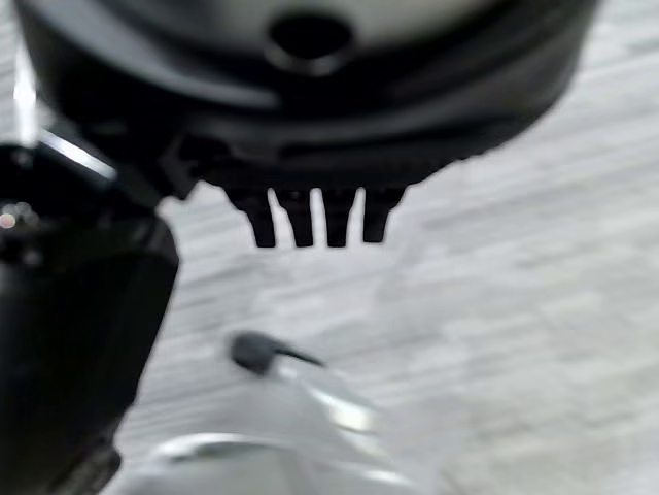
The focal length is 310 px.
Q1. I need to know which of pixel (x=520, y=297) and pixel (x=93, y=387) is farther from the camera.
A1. Pixel (x=520, y=297)

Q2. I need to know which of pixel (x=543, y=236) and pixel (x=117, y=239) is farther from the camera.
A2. Pixel (x=543, y=236)

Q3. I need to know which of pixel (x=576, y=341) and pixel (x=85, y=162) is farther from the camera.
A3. Pixel (x=576, y=341)

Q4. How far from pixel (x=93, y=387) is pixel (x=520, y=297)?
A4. Approx. 62.1 cm

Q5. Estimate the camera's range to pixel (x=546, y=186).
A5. Approx. 57.2 cm

